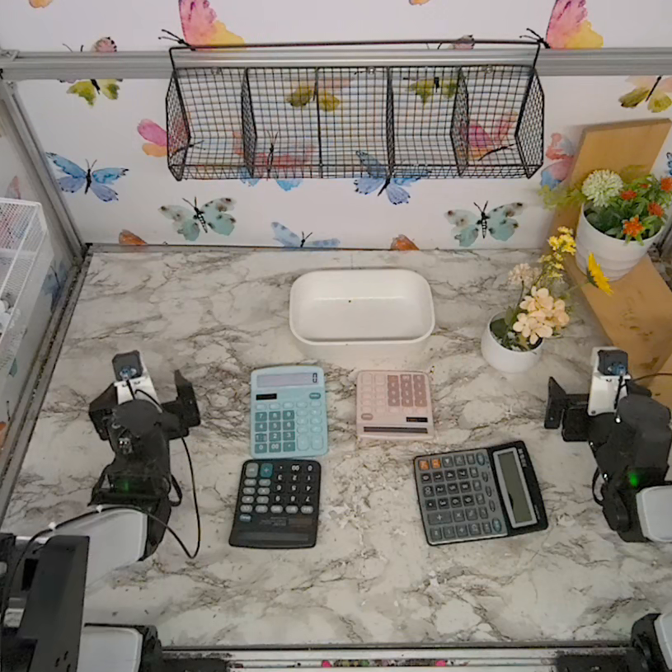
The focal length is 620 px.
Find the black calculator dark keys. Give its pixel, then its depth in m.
(274, 503), 0.884 m
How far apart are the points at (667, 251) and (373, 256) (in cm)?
59.2
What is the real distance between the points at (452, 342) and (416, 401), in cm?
15.5
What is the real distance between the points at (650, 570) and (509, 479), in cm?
21.7
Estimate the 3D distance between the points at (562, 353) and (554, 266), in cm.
21.3
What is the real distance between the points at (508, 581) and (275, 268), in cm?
68.0
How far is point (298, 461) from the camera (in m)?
0.93
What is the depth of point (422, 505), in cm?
89.8
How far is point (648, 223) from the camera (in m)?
0.98
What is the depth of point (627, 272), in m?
1.07
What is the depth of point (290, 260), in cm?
122.8
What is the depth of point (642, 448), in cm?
70.7
